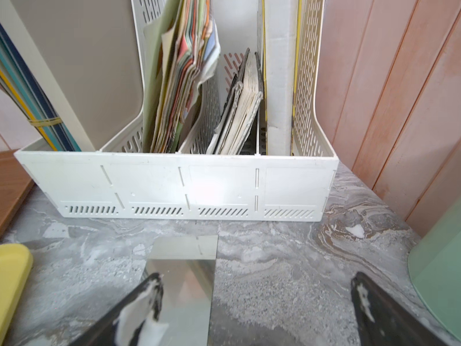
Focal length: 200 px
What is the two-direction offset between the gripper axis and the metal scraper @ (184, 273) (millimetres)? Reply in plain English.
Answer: The sideways and vertical offset from the gripper's axis to the metal scraper @ (184, 273) is 79 mm left and 92 mm down.
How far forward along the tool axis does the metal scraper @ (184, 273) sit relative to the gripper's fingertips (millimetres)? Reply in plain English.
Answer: About 77 mm, forward only.
